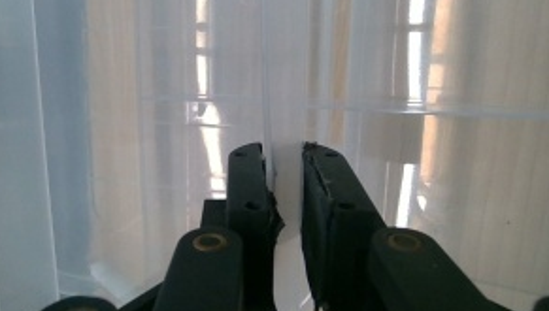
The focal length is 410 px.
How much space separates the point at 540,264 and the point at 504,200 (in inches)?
1.58

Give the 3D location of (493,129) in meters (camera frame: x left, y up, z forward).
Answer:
(-0.124, 0.015, 0.244)

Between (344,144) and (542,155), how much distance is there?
0.356 feet

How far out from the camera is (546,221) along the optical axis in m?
0.240

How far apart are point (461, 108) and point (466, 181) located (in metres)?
0.044

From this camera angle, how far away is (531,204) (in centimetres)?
24.2

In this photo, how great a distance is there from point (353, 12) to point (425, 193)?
4.78 inches

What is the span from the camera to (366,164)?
27.5 centimetres

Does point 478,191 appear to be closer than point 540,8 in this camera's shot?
No

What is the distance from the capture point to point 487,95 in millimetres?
243

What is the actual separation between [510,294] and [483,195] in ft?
0.201

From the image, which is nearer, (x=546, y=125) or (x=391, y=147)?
(x=546, y=125)

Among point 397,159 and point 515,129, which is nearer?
point 515,129

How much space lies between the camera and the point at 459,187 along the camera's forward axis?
0.256 m

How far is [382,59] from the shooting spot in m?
0.260

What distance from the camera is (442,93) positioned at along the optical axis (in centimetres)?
25.2

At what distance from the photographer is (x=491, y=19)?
235mm

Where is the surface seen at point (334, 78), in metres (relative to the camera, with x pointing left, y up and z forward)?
(-0.039, 0.050, 0.271)

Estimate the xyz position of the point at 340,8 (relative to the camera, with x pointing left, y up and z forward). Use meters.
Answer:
(-0.041, 0.093, 0.262)

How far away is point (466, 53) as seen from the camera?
243mm
